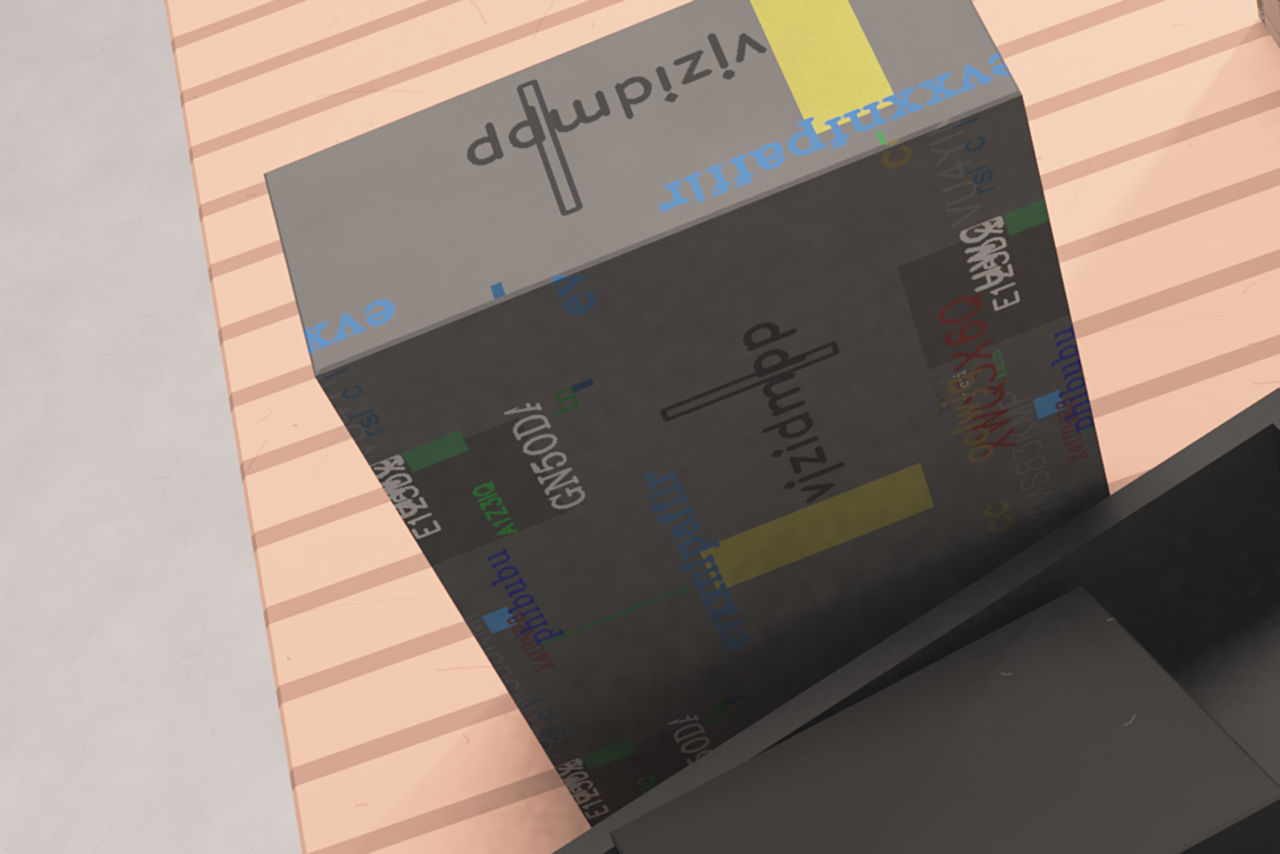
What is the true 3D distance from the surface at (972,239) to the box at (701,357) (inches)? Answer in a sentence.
A string stretched from the surface at (972,239) to the box at (701,357) would measure 2.6 inches.
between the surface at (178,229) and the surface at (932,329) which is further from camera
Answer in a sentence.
Looking at the surface at (178,229) and the surface at (932,329), the one further back is the surface at (178,229).
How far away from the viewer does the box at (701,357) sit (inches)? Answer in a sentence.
The range from the camera to the box at (701,357) is 23.4 inches.
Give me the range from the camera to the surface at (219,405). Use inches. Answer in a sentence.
From the viewpoint of this photo, the surface at (219,405) is 80.0 inches away.
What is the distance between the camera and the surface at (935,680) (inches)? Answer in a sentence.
The surface at (935,680) lies at roughly 25.4 inches from the camera.
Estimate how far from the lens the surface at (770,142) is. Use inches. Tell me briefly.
The depth of the surface at (770,142) is 22.3 inches.
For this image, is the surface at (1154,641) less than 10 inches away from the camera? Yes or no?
no
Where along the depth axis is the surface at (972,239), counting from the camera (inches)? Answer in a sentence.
The camera sees the surface at (972,239) at a depth of 23.2 inches.
